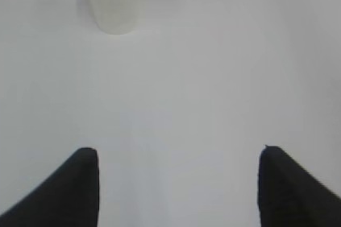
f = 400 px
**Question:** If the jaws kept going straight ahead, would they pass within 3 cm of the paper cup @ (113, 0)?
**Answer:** No

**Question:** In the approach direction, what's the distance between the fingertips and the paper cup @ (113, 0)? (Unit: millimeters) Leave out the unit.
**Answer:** 328

